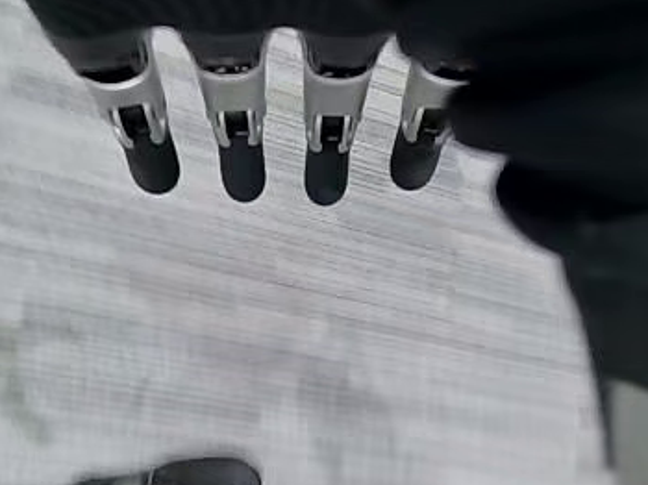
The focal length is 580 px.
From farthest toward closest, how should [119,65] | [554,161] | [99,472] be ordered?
[99,472] > [119,65] > [554,161]

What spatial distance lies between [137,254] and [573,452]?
0.546 m

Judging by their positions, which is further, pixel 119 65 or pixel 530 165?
pixel 119 65

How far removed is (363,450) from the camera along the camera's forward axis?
23.51 inches

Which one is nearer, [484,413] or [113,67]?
[113,67]

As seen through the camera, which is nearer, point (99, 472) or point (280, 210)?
point (99, 472)

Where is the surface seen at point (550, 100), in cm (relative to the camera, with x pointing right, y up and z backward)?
(2.2, 1.3, -5.8)

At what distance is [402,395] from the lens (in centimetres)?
62.5

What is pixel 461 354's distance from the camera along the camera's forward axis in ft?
2.158

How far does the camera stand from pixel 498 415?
0.649 metres

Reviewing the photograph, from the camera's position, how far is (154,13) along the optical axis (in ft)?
0.319

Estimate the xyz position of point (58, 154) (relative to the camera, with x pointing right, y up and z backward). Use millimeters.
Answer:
(-279, 90, -622)

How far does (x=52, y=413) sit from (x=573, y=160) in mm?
591

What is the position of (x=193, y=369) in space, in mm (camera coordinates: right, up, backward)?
(-136, -131, -583)

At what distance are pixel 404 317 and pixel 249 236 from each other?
19.7cm

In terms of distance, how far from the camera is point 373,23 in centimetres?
9.3

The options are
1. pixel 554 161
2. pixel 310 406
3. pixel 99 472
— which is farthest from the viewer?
pixel 310 406

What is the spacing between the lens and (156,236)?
2.022 ft

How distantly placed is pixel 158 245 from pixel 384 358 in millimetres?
274

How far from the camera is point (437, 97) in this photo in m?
0.136

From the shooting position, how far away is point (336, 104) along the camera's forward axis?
0.535 ft

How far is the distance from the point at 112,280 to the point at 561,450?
54.4 centimetres

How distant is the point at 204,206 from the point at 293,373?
8.07 inches
